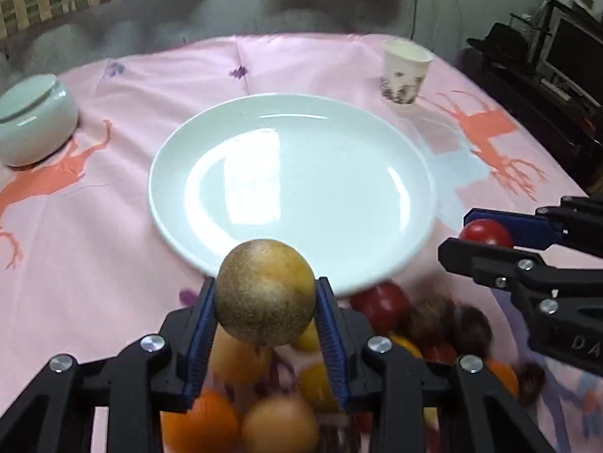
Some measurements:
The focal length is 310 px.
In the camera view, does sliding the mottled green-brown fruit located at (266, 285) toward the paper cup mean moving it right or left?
right
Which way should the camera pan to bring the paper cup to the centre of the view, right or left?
right
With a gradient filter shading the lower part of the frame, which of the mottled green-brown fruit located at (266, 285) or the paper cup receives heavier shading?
the mottled green-brown fruit
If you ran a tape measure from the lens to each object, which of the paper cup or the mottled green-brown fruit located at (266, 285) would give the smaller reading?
the mottled green-brown fruit
